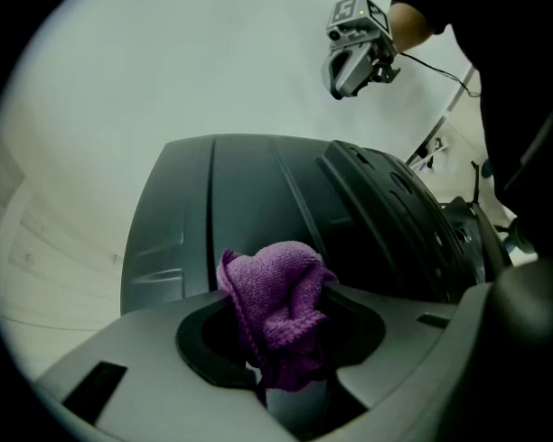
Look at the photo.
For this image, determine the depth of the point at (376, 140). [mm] 585 mm.
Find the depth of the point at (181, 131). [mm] 377 mm.
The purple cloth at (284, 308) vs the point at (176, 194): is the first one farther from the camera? No.
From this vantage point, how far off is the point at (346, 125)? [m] 0.502 m.
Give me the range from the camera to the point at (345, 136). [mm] 550 mm.
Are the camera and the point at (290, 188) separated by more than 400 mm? No.
